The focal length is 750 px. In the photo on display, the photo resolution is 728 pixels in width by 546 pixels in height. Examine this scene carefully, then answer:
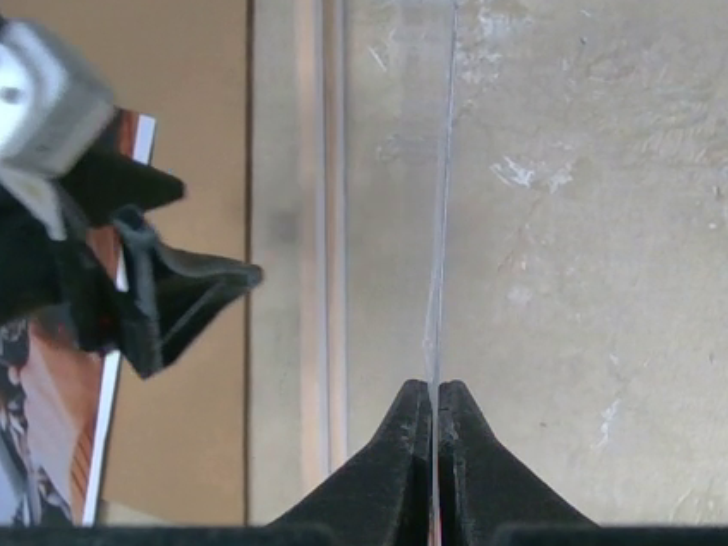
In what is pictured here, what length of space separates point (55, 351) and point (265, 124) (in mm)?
281

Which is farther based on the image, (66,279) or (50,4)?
(50,4)

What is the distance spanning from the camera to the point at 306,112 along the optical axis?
0.465 metres

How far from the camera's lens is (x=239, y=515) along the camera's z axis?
510 millimetres

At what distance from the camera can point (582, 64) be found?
36.0cm

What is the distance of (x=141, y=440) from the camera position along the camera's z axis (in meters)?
0.567

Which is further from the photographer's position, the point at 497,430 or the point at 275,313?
the point at 275,313

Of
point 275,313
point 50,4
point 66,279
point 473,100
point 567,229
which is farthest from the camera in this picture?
point 50,4

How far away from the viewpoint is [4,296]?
0.327m

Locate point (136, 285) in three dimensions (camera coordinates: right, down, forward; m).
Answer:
(-0.097, 0.006, 0.333)

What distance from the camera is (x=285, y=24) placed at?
0.473 metres

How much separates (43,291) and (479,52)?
0.241 metres

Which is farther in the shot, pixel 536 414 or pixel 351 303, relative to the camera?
pixel 351 303

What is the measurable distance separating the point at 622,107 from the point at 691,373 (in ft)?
0.427

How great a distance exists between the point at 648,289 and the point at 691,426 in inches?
2.67

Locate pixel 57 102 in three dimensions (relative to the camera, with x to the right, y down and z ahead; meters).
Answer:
(-0.105, -0.059, 0.273)

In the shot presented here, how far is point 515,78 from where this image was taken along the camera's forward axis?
0.381m

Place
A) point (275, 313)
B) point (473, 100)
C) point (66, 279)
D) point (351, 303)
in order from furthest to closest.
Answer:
point (275, 313)
point (351, 303)
point (473, 100)
point (66, 279)

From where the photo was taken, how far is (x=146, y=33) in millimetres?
543

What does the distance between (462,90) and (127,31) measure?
27.6cm

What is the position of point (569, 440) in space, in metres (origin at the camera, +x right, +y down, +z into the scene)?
(0.105, 0.086, 0.370)

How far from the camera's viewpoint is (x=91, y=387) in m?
0.598

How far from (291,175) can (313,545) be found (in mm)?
446
